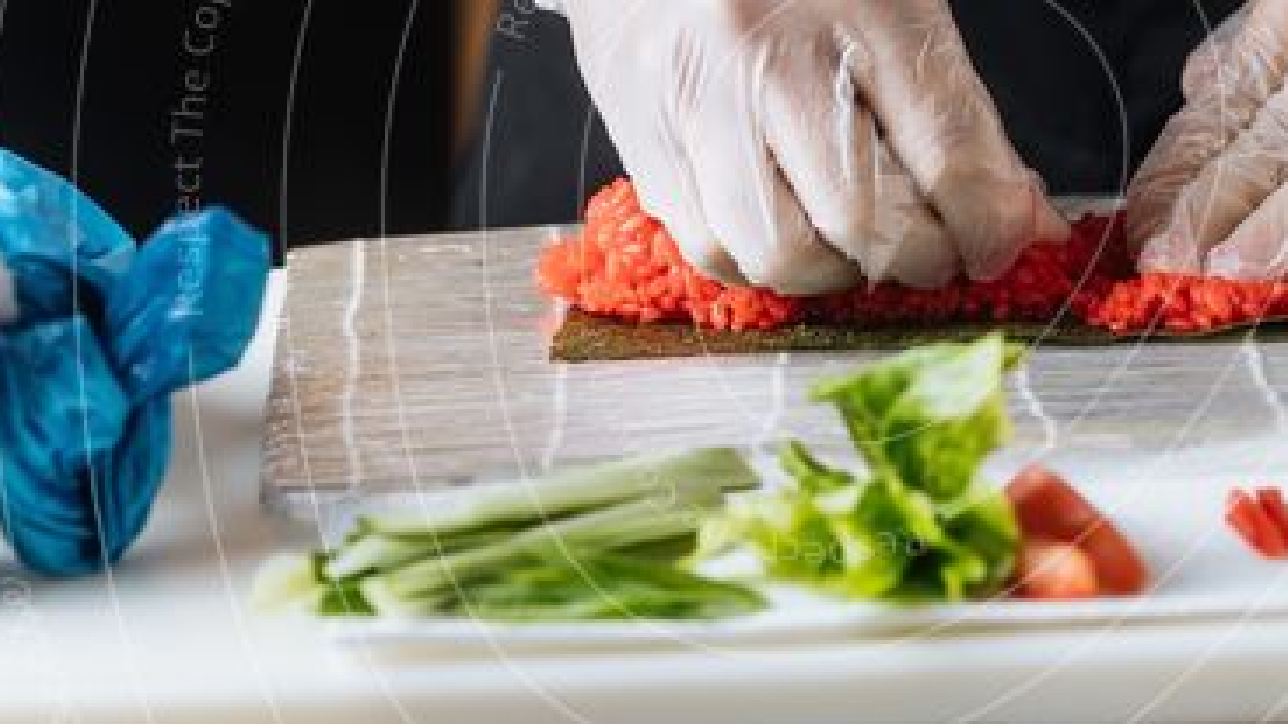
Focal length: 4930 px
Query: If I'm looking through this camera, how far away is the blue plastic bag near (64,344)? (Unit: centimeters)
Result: roughly 95.2 cm
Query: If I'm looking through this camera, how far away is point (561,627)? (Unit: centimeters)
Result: roughly 92.1 cm
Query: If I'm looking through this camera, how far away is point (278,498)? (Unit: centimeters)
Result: roughly 100.0 cm
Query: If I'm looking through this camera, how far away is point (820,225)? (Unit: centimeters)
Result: roughly 109.3 cm
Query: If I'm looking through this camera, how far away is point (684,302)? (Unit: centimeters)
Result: roughly 111.9 cm
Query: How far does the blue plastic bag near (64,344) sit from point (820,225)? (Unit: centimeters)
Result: roughly 20.2 cm
